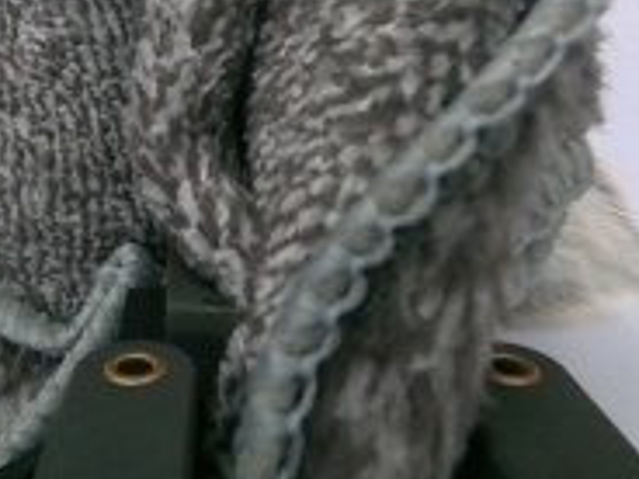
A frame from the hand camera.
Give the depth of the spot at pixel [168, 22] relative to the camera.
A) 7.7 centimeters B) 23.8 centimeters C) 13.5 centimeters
A
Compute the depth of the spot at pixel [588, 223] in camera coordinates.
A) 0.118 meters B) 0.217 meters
B
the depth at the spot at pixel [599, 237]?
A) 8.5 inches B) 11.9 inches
A
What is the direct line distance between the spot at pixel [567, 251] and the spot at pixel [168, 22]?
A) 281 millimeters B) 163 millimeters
B
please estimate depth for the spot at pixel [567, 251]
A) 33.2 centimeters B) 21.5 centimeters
B
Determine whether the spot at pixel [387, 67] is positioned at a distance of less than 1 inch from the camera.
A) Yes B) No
B
